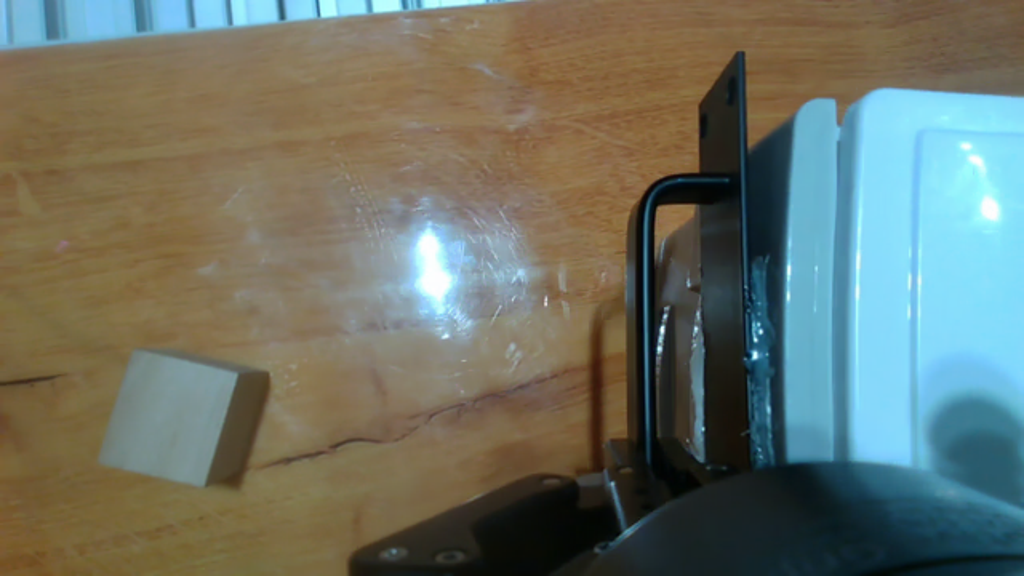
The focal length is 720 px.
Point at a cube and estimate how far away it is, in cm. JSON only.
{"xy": [189, 399], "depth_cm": 30.7}
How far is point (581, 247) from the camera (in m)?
0.379
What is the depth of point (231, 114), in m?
0.372
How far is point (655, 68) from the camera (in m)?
0.392
